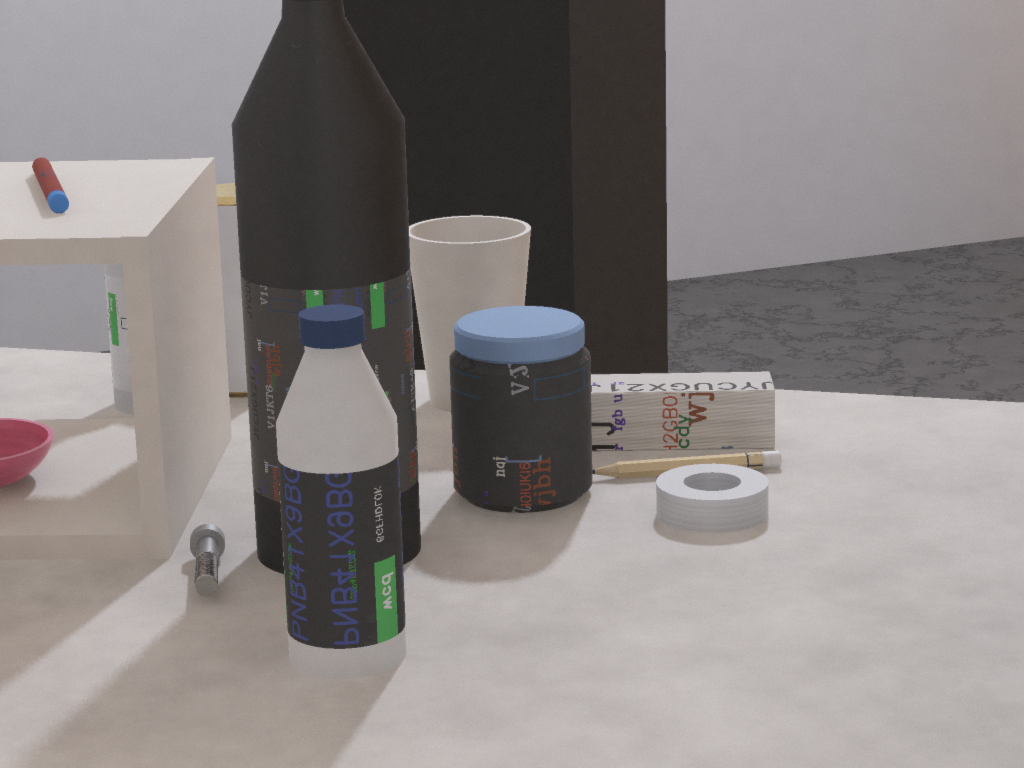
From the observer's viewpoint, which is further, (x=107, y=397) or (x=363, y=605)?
(x=107, y=397)

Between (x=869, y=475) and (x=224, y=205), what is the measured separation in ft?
1.47

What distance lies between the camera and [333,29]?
1.17 metres

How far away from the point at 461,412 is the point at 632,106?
1.81 meters

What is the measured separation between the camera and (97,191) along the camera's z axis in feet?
4.33

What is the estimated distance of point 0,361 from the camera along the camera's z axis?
163.7cm

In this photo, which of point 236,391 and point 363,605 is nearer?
point 363,605

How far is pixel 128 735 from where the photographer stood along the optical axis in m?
1.04

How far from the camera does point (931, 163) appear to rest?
492.8cm

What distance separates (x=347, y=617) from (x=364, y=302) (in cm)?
17.7

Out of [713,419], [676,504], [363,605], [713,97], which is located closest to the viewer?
[363,605]

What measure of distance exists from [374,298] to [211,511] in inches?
8.15

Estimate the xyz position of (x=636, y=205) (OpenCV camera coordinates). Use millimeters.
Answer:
(166, -238, 3123)

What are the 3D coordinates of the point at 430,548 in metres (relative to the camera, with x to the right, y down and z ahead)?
(-0.044, 0.088, 1.258)

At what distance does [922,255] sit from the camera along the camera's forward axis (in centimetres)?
491.9

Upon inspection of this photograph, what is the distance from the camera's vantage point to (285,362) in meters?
1.19

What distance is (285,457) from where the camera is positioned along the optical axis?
3.530 ft
